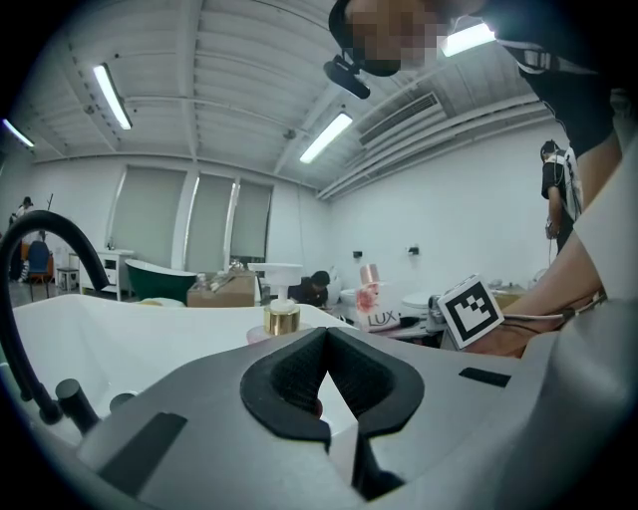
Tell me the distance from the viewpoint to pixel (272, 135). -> 2.19 metres.
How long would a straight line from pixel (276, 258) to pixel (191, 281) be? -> 1.72 metres.
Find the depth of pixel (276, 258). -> 3.23 metres.
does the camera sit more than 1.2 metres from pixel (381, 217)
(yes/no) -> Yes.
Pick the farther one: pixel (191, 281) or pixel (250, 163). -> Pixel (250, 163).
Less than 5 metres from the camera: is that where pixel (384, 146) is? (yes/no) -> Yes.
